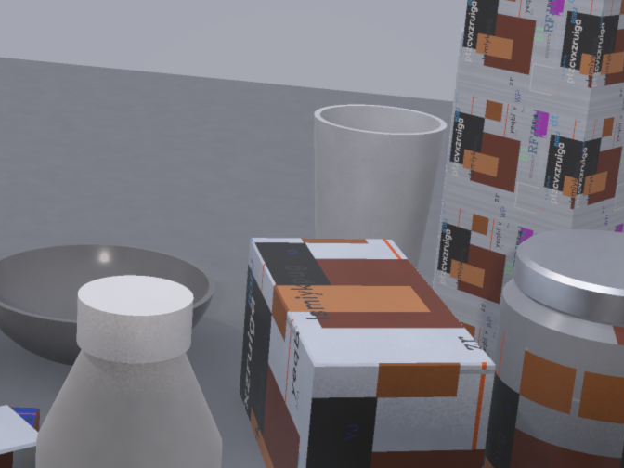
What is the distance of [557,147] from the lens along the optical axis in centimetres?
60.9

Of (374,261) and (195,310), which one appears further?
(195,310)

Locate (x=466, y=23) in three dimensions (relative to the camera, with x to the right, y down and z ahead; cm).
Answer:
(7.4, -10.1, 63.1)

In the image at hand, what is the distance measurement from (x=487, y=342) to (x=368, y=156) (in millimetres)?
110

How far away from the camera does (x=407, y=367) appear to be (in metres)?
0.468

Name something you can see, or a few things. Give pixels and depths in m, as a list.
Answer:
- box (357,360): 0.466 m
- jar (601,355): 0.495 m

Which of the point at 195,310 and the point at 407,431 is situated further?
the point at 195,310

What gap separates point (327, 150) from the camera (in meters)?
0.665

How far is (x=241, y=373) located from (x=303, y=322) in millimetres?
121

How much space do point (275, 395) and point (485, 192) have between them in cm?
17.1

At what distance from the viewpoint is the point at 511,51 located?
61.7 cm

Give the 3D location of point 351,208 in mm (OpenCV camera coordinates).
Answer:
(20, -13, 665)

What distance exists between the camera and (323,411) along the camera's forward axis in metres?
0.466

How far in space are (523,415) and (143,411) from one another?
22.6cm

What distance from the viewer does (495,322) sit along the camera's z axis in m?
0.650

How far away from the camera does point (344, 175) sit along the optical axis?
0.661 meters

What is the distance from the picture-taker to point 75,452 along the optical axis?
1.098ft
